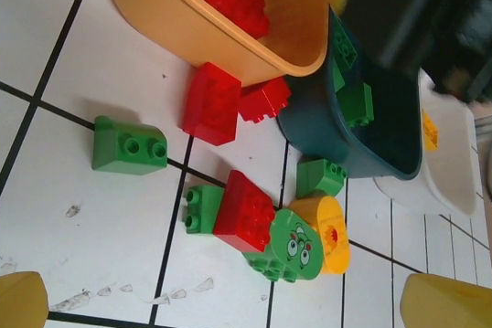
As far as I can tell, the green brick @ [127, 148] is 7 inches from the camera.
The green brick @ [127, 148] lies to the gripper's left.
